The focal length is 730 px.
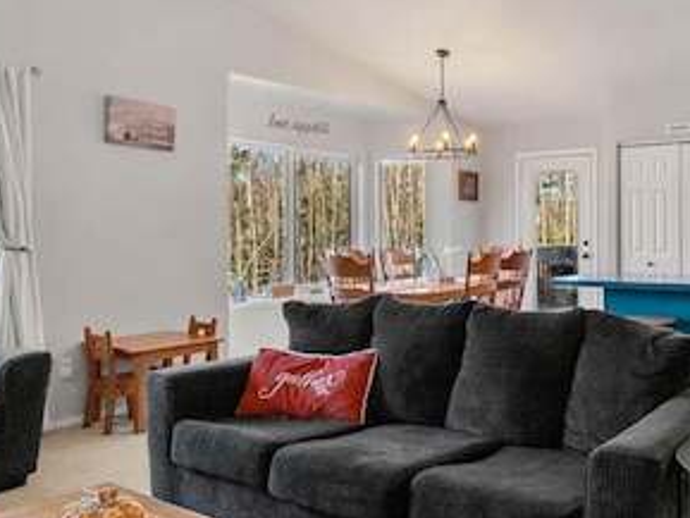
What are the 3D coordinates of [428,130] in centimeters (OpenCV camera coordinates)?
(91, -136, 761)

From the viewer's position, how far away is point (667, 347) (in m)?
2.31

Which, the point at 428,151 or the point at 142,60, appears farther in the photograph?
the point at 428,151

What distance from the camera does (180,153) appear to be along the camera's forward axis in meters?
5.51

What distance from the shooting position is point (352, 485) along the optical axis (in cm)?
238

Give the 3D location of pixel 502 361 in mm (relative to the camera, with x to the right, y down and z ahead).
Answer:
(607, 391, 2717)

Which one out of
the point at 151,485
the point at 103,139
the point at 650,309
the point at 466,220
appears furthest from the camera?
the point at 466,220

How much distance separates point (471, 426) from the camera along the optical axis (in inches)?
109

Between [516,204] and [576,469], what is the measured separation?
579 cm

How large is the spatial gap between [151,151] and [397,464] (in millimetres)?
3608

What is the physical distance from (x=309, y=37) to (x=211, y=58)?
988 mm

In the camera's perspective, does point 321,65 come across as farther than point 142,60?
Yes

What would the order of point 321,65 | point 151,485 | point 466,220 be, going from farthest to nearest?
point 466,220, point 321,65, point 151,485

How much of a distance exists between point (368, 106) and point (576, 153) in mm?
2233

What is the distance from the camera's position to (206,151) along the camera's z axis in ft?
18.6

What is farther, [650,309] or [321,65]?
[321,65]

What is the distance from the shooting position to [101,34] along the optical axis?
508 centimetres

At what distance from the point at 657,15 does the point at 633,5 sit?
235mm

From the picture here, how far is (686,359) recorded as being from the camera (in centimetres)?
228

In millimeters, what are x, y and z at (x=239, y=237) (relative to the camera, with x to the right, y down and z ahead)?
(-880, -204, 6899)

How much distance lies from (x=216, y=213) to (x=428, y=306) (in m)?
2.94

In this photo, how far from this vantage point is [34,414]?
3.89m

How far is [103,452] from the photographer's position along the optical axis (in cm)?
439
